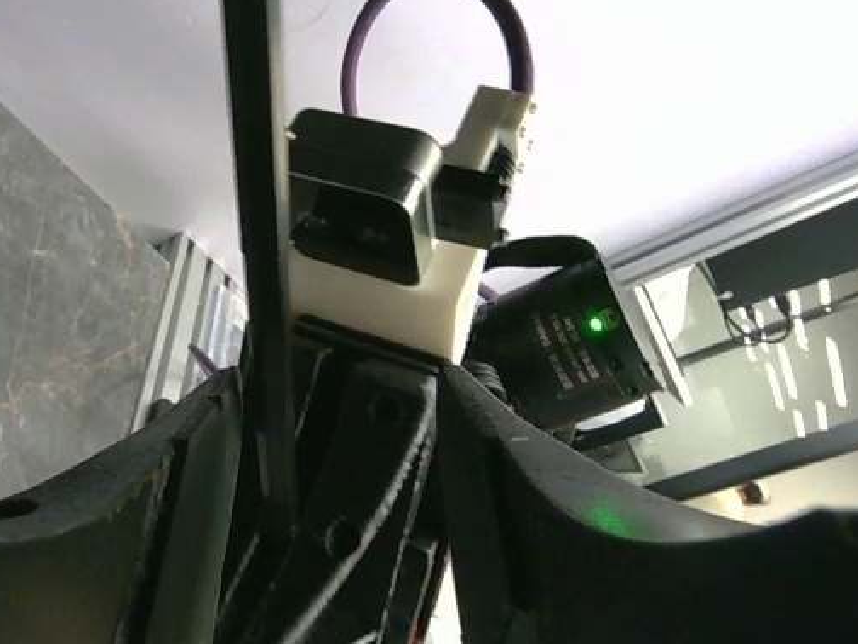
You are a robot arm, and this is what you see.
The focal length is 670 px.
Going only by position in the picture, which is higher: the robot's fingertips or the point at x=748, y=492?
The robot's fingertips.
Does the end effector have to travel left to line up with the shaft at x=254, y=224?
Yes.
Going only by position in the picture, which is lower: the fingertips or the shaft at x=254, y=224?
The fingertips.
